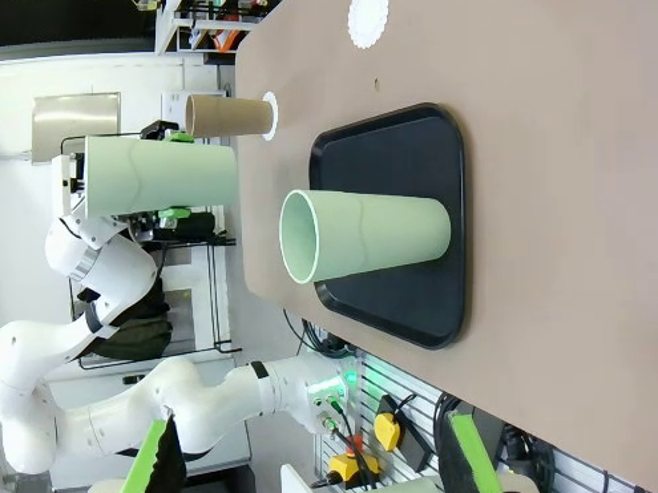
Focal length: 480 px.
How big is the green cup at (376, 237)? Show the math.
Actual size ≈ 17.3 cm
Endpoints: (279, 237), (449, 237)
Size in pixels = 449 - 279 = 170 px
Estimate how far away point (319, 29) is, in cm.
66.6
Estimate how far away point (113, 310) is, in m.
0.72
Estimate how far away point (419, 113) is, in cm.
48.4
